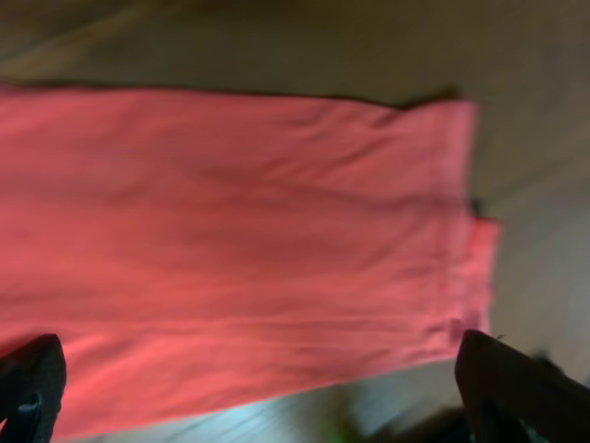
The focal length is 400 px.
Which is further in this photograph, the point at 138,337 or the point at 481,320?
the point at 481,320

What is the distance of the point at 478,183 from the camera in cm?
31.2

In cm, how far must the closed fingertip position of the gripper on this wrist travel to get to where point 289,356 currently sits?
20.9

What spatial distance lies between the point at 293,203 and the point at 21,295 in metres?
0.178

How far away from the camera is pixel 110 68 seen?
214 mm

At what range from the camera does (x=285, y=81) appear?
0.812 feet

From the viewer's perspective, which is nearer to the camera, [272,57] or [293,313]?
[272,57]

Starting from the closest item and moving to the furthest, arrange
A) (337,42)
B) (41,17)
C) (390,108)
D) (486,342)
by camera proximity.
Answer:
(486,342) < (41,17) < (337,42) < (390,108)

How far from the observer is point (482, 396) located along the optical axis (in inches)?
3.53

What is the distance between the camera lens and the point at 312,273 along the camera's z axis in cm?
28.4

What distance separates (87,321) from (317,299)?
0.509ft

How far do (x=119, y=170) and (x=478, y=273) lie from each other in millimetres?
280

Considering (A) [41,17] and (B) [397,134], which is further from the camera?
(B) [397,134]

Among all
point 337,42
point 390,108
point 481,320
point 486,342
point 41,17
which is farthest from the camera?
point 481,320

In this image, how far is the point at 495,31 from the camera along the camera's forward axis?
11.27 inches

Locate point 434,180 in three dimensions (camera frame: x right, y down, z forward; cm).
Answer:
(10.0, -3.0, 29.7)

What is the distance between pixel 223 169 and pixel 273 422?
0.647ft

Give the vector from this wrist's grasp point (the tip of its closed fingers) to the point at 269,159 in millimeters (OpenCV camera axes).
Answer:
(-7, -74, 161)

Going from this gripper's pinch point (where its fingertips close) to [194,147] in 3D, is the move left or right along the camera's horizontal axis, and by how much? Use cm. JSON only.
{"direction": "left", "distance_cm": 5.2}

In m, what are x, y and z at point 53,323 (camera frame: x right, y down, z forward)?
(-0.150, 0.063, 0.234)

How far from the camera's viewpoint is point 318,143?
0.264 meters

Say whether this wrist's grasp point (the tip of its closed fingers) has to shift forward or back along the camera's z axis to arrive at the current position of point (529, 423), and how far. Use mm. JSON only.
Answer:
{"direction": "back", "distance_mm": 18}

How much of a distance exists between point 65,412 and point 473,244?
1.044ft

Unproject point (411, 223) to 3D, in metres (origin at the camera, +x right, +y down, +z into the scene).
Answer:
(0.084, 0.001, 0.301)

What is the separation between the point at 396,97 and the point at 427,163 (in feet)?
0.170

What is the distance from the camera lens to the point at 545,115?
1.038 feet

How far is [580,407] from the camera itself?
0.065m
